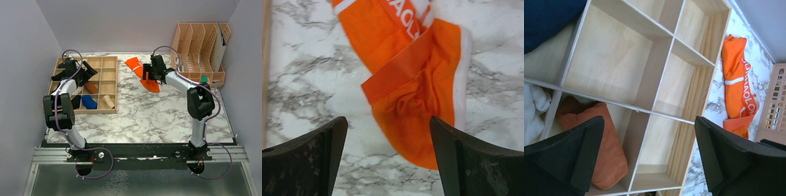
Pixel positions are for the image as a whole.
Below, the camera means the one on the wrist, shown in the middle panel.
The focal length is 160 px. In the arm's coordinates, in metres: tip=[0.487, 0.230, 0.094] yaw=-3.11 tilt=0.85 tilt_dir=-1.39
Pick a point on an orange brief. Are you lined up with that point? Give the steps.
Orange brief: at (413, 93)
Where the gripper would land if lowered vertically: (396, 113)
Offset right in the image ≈ 0.022 m
Offset up in the image ≈ 0.024 m
Image right, in the arm's axes = (cos(yaw), sin(yaw)) = (cos(-3.11), sin(-3.11)) = (-1.000, -0.032)
Image up, in the arm's axes = (-sin(yaw), cos(yaw)) = (0.032, -1.000)
Move = offset right * image right + offset up * image up = 0.022 * (-1.000, -0.032) + 0.024 * (0.032, -1.000) = (-0.021, -0.025) m
New position = tip + move = (0.487, 0.230) + (-0.021, -0.025) = (0.466, 0.205) m
Length of the move = sqrt((-0.021)^2 + (-0.025)^2) = 0.033 m
Lined up (within 0.02 m)? 0.033 >= 0.02, so no
